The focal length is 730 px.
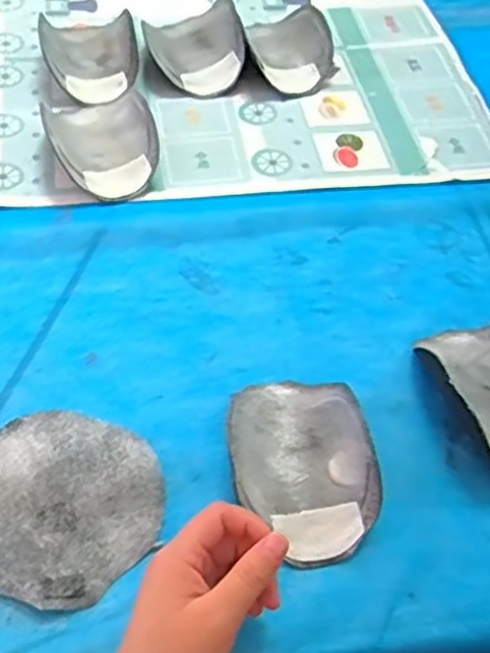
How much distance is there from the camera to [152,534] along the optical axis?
48.2 cm

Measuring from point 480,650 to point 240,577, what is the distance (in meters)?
0.185

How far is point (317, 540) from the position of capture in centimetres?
48.7

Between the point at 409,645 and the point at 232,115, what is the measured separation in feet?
1.793

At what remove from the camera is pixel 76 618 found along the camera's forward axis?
436 mm

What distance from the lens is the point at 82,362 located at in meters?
0.568

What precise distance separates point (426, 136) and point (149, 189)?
30.0cm

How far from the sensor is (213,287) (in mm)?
632

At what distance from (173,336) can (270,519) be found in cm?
18.0

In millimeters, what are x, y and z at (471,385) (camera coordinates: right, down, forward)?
(174, 48, 583)

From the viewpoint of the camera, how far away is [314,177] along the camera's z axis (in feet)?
2.422

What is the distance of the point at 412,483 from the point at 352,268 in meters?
0.215

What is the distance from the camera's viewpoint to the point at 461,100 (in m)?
0.847

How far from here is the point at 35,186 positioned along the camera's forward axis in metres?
0.687

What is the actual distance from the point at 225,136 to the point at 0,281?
28.4 centimetres

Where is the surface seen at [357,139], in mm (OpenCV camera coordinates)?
(111, -187, 776)

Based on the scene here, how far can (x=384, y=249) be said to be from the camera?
685mm

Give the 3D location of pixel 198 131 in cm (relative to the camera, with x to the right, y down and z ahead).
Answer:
(-5.0, -19.5, 76.0)
